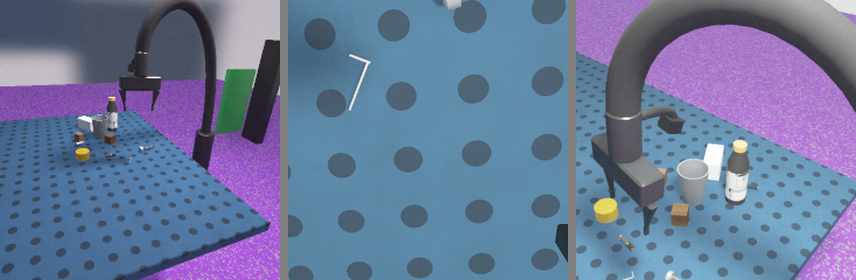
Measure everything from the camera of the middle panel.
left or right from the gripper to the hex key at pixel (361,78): left
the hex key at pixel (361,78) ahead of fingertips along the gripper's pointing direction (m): 0.189
